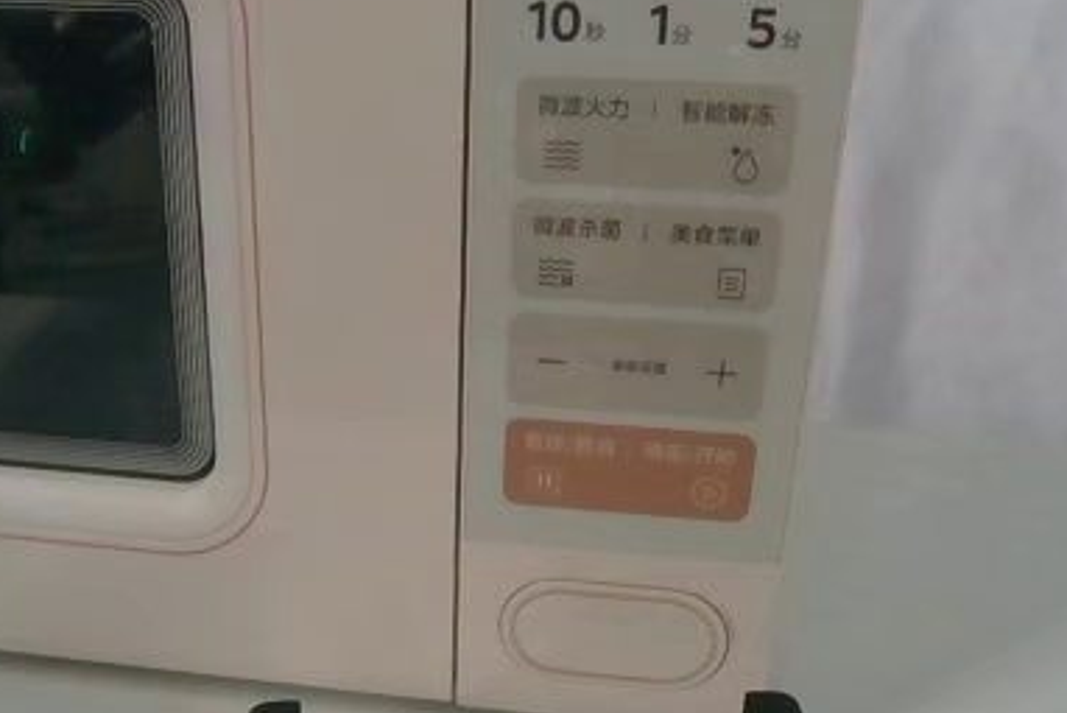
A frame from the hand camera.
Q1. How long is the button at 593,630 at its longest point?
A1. ~57 mm

